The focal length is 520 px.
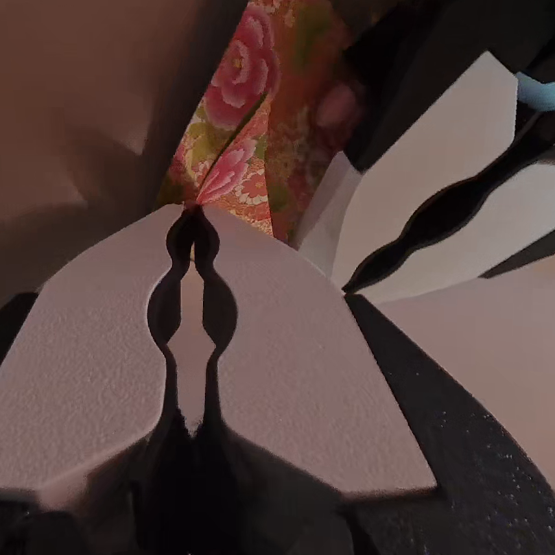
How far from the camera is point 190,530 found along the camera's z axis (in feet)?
0.552

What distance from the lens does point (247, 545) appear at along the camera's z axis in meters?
0.176

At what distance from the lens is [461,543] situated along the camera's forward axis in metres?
0.066

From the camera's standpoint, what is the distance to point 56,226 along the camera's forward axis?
127 mm

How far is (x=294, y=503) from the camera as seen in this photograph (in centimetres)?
7.0

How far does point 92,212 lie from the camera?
0.133 metres

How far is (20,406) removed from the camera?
2.77 inches

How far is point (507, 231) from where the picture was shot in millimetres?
166
